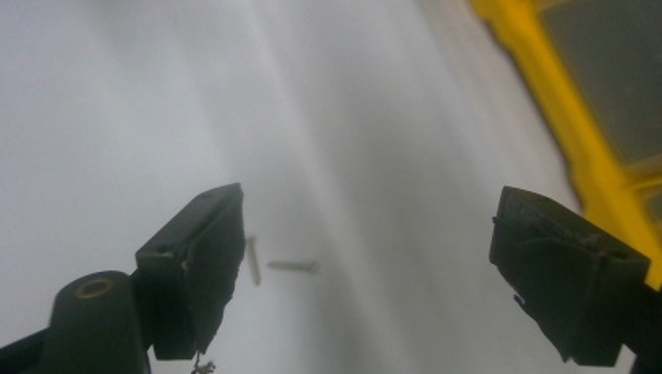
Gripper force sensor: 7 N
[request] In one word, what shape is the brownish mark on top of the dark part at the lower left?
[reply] Oval
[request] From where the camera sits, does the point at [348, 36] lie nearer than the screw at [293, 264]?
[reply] nope
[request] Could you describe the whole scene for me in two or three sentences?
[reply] The camera looks down at a pale, softly creased surface with a couple of small screw-like pieces on it. Dark gripper jaws come in from the left and right near the bottom. A yellow frame with grey panels fills the upper right side, and the whole view is a bit blurry.
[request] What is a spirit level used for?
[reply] Checking that a surface is level
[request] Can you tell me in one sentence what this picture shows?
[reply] Two small screws lie on a white surface between a gripper's dark jaws, with part of a yellow-framed object at the upper right.
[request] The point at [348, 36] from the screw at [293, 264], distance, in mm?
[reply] 139 millimetres
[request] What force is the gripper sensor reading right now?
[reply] The gripper force sensor reads 7 N.
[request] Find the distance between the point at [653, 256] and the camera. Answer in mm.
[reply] 179 millimetres
